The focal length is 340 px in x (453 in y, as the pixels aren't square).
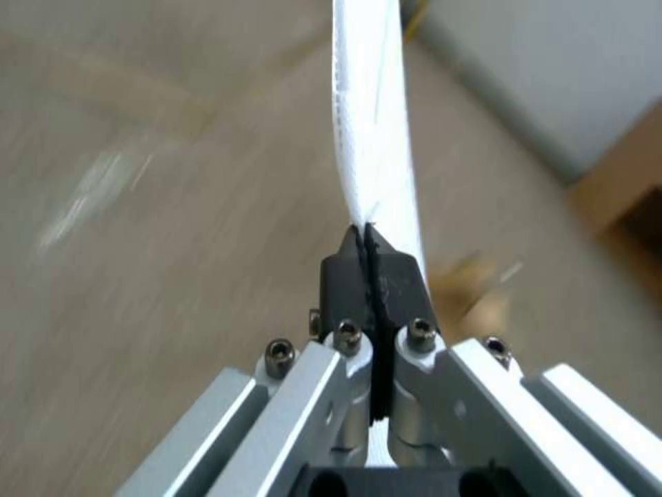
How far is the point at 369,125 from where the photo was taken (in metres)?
0.154

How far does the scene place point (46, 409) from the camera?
23.3 centimetres

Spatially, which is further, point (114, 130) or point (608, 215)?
point (608, 215)

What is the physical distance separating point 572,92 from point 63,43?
1.960 metres

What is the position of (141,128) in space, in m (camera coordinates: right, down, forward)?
(-0.233, -0.108, 0.411)

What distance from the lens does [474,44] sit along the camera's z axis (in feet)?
5.446

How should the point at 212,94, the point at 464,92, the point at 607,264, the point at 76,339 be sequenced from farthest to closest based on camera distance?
1. the point at 464,92
2. the point at 607,264
3. the point at 212,94
4. the point at 76,339

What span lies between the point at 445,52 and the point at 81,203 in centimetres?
175.9

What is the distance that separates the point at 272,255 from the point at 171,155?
15.4 centimetres

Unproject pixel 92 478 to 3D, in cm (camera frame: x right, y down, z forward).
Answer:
(-16.3, 11.9, 22.7)

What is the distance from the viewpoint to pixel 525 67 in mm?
1638

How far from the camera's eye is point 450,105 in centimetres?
127.0

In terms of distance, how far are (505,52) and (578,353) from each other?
4.261ft

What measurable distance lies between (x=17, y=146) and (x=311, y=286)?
1.020 ft

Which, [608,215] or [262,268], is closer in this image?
[262,268]

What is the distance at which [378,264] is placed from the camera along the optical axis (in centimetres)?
12.6

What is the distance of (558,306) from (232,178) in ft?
2.616

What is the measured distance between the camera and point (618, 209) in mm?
1274

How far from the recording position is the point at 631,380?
2.662 ft

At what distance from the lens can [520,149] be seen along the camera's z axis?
5.025ft

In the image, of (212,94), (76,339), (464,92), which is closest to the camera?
(76,339)

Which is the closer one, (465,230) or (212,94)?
(212,94)

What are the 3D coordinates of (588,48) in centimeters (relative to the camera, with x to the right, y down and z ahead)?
(118.3, -67.7, 154.2)
